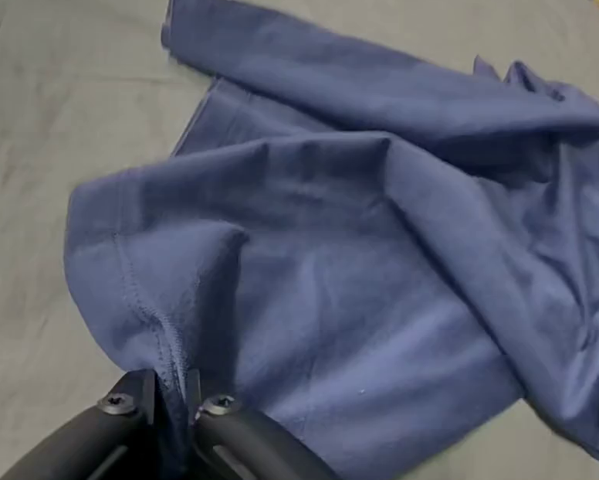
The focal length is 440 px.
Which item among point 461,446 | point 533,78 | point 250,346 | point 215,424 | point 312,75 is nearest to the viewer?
point 215,424

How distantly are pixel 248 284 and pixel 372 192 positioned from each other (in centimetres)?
7.6

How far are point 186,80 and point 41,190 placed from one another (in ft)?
0.325

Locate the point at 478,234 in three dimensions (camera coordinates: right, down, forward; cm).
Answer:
(8.1, -0.1, 19.3)

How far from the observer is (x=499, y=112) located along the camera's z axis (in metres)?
0.227

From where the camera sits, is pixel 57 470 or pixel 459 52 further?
pixel 459 52

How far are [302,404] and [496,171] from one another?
17.2cm

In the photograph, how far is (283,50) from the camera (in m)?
0.232

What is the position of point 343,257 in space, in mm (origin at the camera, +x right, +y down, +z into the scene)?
(19, 7, 185)

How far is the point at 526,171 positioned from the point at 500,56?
0.180m

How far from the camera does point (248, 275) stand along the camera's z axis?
16.2 cm

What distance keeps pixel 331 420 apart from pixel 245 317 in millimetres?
48

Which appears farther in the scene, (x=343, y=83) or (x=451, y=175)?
(x=343, y=83)

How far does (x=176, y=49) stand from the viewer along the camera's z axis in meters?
0.217

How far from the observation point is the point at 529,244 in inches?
8.67

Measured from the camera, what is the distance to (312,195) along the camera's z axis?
0.190m

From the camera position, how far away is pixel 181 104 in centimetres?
20.6

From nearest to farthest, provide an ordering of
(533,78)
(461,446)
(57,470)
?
(57,470), (461,446), (533,78)

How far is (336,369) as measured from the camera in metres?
0.161

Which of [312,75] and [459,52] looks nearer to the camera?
[312,75]

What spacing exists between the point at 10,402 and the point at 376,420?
0.421 feet

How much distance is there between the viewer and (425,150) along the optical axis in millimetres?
222

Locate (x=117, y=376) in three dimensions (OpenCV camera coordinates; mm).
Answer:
(-60, 49, 140)
